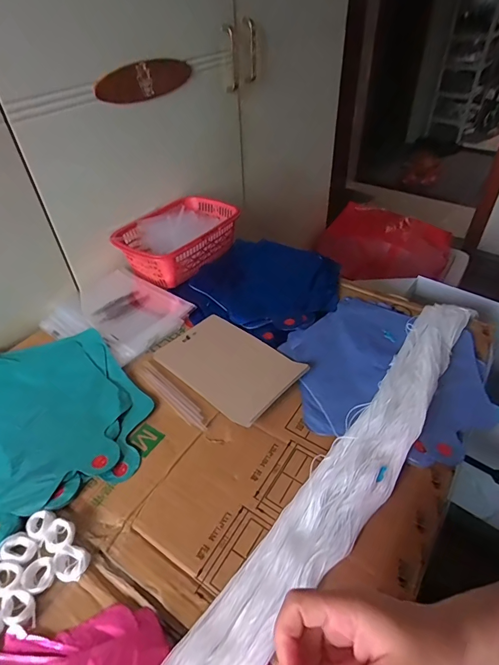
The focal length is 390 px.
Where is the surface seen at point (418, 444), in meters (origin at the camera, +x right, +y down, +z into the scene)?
(0.182, 0.121, 0.417)

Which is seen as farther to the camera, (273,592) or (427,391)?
(427,391)

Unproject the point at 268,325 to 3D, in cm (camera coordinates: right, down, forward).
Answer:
(2.8, -1.1, 57.2)

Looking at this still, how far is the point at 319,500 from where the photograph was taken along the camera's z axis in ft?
1.216

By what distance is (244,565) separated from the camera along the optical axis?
1.128ft

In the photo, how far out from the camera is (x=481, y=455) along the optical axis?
63.2cm

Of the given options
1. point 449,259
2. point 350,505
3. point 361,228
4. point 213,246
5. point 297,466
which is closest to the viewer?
point 350,505

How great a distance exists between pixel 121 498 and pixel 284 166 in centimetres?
139.8

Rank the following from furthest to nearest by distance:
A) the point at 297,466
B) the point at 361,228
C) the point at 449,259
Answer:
the point at 449,259 → the point at 361,228 → the point at 297,466

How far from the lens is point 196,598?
33.0 cm

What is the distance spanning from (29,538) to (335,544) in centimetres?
28.3

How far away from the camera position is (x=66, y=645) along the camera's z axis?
30.5 centimetres

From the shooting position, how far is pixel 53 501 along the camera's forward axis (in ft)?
1.258

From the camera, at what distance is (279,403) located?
47.8cm

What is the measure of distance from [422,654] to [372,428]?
0.727 feet

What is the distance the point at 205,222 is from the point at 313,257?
0.718 feet

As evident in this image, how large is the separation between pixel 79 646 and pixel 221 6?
3.096 feet

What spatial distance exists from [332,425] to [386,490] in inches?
3.50

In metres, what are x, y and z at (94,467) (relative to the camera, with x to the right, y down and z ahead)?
(-0.165, 0.144, 0.412)

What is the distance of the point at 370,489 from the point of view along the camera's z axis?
384mm

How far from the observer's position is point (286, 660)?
0.216 m

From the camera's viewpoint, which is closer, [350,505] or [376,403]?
[350,505]

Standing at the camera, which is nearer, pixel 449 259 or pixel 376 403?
pixel 376 403
